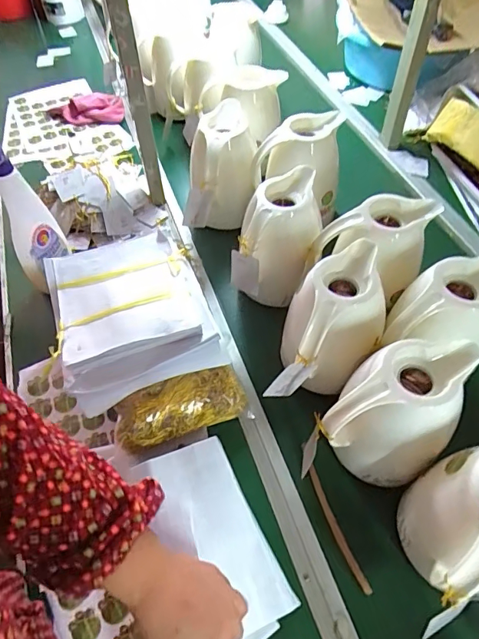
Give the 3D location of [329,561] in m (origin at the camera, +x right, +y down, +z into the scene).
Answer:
(0.119, 0.319, 0.596)

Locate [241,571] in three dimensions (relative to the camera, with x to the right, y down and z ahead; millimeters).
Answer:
(2, 322, 575)

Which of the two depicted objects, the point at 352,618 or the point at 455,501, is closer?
the point at 455,501

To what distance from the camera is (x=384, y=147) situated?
1.104m

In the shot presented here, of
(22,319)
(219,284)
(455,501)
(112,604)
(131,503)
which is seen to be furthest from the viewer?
(219,284)

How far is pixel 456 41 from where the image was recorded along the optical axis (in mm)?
1103

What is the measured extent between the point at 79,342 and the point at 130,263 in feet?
0.559

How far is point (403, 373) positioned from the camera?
0.554 metres

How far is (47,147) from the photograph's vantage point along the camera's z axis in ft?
3.376

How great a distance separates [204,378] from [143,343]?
0.105m

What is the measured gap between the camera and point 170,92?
3.208 ft

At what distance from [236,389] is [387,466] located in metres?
0.237

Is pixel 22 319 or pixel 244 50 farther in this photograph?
pixel 244 50

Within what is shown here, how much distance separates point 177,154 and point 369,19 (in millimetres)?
626

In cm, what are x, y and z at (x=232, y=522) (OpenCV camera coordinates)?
(-1.0, 27.1, 60.3)

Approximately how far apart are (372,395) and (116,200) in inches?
25.95

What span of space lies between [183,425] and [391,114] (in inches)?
34.94

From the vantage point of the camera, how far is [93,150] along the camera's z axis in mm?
1054

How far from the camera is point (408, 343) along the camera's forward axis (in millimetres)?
554

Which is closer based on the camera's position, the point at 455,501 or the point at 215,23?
the point at 455,501

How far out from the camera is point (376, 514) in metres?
0.600

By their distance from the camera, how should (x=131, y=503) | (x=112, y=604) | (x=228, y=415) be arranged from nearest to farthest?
1. (x=131, y=503)
2. (x=112, y=604)
3. (x=228, y=415)

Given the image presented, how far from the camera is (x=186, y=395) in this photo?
0.648 m
